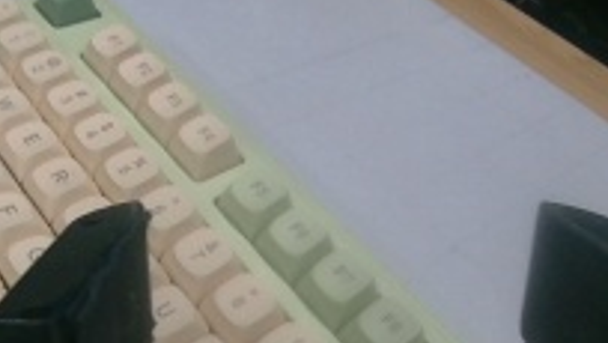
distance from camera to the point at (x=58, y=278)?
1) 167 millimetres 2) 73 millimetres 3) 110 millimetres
2) 73 millimetres
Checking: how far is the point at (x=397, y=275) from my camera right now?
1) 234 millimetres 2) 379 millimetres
1) 234 millimetres
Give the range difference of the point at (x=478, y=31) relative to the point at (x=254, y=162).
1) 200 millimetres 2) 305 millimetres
1) 200 millimetres
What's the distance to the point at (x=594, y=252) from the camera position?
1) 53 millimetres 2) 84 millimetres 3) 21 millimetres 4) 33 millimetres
2) 84 millimetres
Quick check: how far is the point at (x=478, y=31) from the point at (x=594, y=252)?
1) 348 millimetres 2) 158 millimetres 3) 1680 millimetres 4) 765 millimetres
1) 348 millimetres
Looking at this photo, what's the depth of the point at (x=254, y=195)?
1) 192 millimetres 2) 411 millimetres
1) 192 millimetres
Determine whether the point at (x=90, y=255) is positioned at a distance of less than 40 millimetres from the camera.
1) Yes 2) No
2) No
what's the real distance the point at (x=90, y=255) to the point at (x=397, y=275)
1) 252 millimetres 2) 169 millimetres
2) 169 millimetres
